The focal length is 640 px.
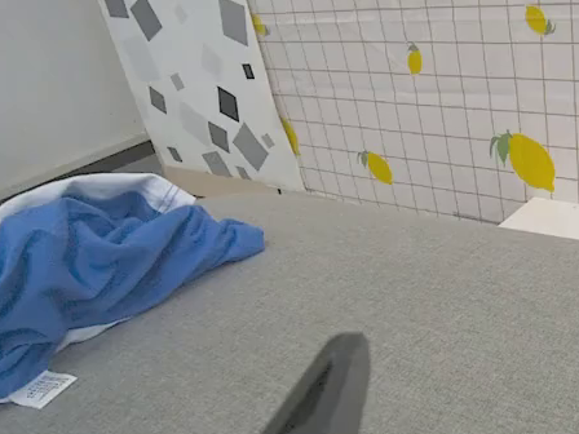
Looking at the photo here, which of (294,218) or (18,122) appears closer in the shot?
(294,218)

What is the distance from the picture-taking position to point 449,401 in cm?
29.1

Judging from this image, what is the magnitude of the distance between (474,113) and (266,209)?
52.4 cm

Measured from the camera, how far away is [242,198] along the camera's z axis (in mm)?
681

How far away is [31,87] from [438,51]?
1.381 m

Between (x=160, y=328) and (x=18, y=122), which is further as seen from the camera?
(x=18, y=122)

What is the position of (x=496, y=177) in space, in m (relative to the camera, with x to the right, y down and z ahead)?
(0.338, -0.070, 1.033)

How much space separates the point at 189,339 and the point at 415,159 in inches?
31.96

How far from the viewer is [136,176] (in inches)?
19.56

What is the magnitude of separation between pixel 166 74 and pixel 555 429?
1.471 m

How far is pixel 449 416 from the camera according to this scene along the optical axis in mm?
282

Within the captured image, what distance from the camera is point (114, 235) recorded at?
18.43 inches

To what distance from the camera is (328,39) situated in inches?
46.72

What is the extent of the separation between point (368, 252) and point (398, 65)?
2.263 feet

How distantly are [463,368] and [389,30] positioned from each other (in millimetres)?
857

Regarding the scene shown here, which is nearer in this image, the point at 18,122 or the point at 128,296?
the point at 128,296

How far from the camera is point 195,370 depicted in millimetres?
382

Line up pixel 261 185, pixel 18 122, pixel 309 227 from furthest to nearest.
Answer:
pixel 18 122, pixel 261 185, pixel 309 227

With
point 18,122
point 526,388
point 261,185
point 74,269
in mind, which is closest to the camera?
point 526,388

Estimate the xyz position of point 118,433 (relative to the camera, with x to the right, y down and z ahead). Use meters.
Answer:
(-0.085, 0.111, 0.351)

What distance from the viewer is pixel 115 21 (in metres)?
1.668

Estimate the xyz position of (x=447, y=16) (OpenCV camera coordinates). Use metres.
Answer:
(0.237, -0.304, 0.977)

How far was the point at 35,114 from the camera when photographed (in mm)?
2073
